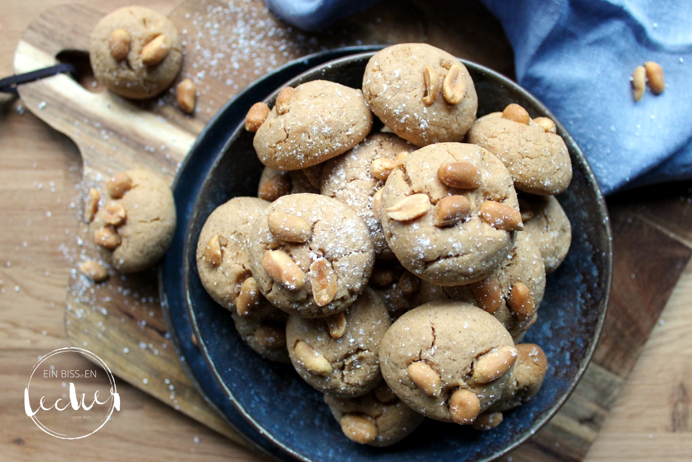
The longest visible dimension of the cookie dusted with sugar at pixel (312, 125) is 0.047 m.
